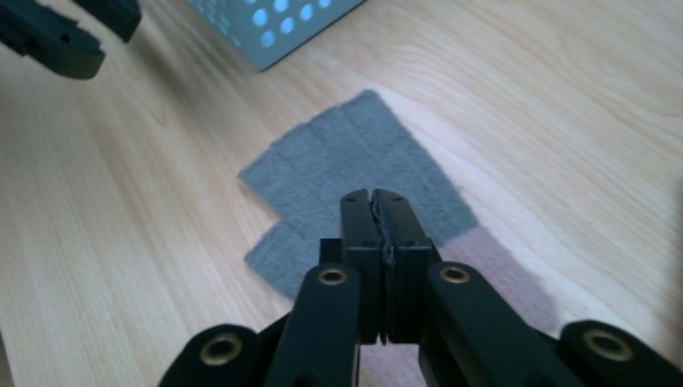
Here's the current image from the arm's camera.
depth of the point at [82, 281]
(in millimeters)

187 mm

Quick one: depth of the point at [210, 66]? (in millimeters)

238 mm

what is distance between the point at [129, 307] and the point at [377, 26]
(in millimeters)

224 mm

How much distance separates the camera from the point at [129, 307]? (in millimeters)

179 mm

Of the point at [516, 199] and the point at [377, 26], which one is farther from the camera?

The point at [377, 26]

Please report the distance between the lens and the point at [675, 242]. (in millimeters)

163 mm

From this vantage point, how far off is the point at [645, 110]? (in millimeters)

191 mm

I'm wondering how far the point at [675, 242] is from the point at [82, 281]. (in millimeters)

298 mm

